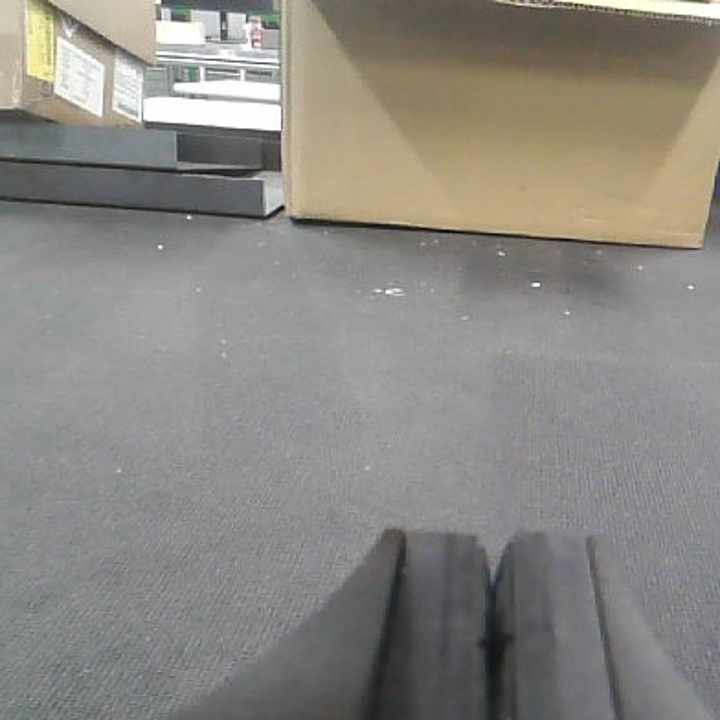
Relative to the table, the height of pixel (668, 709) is 15.1 centimetres.
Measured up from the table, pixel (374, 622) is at 14.9 centimetres.
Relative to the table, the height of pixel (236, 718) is 15.3 centimetres.
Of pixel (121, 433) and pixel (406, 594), pixel (121, 433) is lower.
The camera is 20.6 centimetres above the table.
